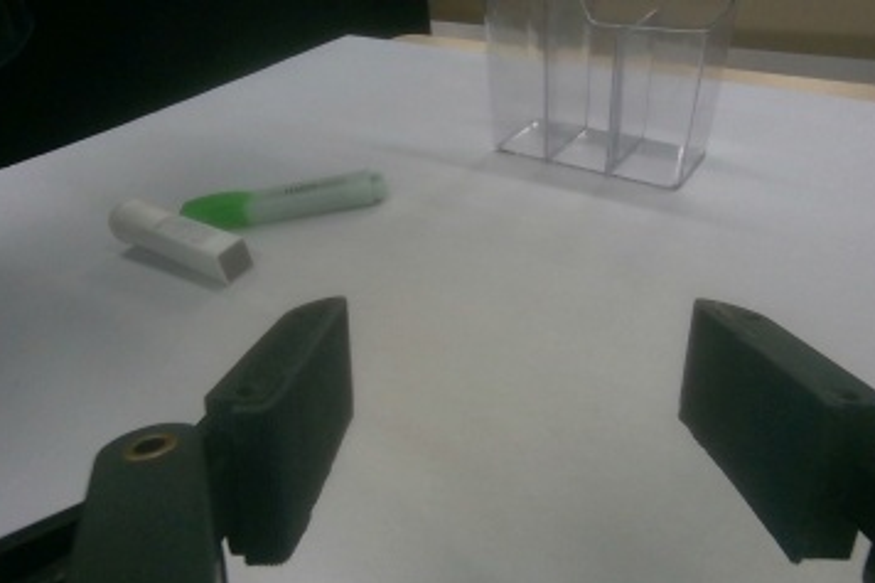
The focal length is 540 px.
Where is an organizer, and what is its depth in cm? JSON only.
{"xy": [605, 67], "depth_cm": 28.6}
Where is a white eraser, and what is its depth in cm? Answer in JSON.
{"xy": [200, 247], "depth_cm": 26.8}
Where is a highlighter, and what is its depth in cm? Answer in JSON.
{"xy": [229, 210], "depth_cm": 31.4}
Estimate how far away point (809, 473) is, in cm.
7.0
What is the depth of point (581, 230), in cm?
28.5
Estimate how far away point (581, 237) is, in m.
0.280
